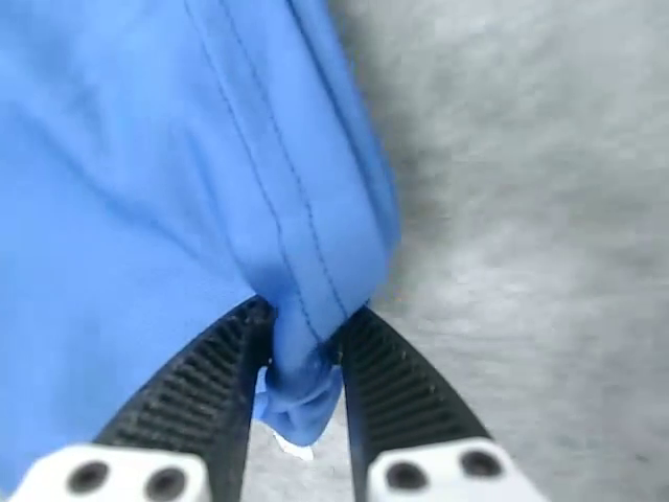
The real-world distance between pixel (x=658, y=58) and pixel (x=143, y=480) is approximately 0.155 m.
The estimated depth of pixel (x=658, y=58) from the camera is 0.127 m.
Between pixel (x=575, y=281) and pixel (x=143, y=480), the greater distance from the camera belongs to pixel (x=575, y=281).
